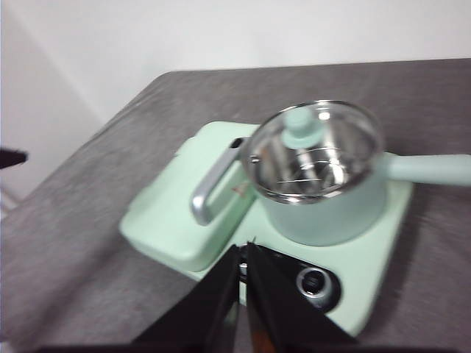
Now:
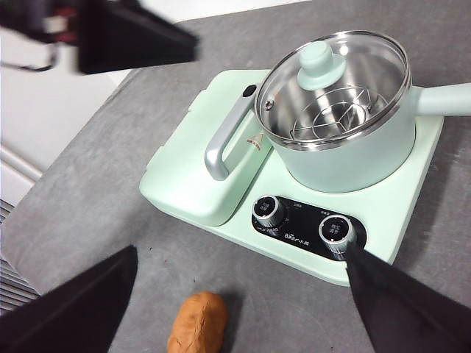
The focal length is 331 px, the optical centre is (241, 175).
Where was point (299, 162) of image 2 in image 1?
[280, 214]
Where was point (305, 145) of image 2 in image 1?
[287, 199]
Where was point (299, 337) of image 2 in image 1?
out of view
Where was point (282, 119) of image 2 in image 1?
[266, 172]
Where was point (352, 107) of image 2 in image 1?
[330, 165]
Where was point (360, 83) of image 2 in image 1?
[337, 145]
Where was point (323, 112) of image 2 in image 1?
[303, 168]
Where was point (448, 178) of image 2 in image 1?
[416, 238]
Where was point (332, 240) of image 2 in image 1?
[310, 293]
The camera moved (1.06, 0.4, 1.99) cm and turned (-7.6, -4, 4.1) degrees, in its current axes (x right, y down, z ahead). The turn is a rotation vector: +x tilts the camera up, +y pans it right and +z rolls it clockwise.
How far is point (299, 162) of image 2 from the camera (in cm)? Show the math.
In image 1: (280, 214)
Lens distortion: small
Corrected for the turn = (280, 214) rotated by (7.6, 4, -4.1) degrees = (304, 166)
Parallax in x = 304 − 299 = 5 px, too small to triangulate
Estimated depth ≈ 34.8 cm
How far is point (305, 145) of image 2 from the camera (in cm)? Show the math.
In image 1: (287, 199)
Lens distortion: small
Corrected for the turn = (287, 199) rotated by (7.6, 4, -4.1) degrees = (311, 151)
Parallax in x = 311 − 305 = 6 px, too small to triangulate
Estimated depth ≈ 31.5 cm
